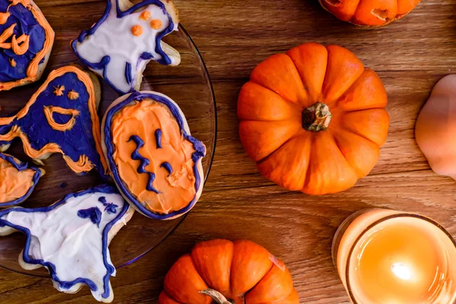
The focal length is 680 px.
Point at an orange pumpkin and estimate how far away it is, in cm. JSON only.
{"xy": [313, 118], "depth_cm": 38.2}
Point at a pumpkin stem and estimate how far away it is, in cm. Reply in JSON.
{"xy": [316, 118], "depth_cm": 38.0}
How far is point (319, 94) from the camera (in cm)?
39.5
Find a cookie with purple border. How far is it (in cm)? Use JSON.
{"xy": [153, 155], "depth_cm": 37.8}
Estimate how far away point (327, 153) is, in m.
0.393
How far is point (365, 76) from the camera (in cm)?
39.8
